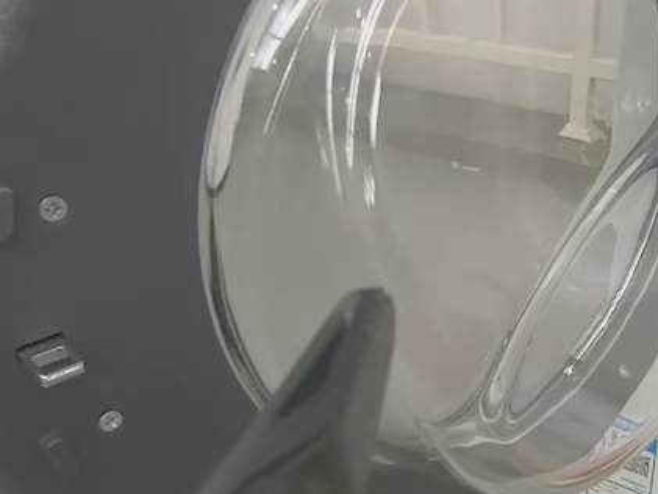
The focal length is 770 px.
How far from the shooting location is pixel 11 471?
25.3 centimetres

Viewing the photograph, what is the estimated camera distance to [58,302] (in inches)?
9.59

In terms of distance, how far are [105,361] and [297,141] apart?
0.089 meters

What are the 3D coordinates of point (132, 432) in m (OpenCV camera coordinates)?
(-0.060, 0.059, 0.272)

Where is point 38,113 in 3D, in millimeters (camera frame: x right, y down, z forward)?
(-75, -36, 224)

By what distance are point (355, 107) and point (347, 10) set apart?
0.033 meters

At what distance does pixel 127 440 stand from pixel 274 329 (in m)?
0.056

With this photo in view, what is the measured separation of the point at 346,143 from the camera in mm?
269

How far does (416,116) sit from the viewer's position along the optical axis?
279 mm

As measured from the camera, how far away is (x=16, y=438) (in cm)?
25.0

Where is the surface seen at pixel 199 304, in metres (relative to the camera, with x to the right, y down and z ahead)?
(-0.041, 0.019, 0.274)

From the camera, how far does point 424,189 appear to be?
0.943 feet

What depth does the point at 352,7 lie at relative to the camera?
258 mm

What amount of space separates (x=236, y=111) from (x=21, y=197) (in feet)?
0.215

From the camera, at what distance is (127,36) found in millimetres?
229

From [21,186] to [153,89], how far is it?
4.4cm

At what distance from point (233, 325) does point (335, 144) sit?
2.84 inches

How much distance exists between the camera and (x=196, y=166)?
25.7cm
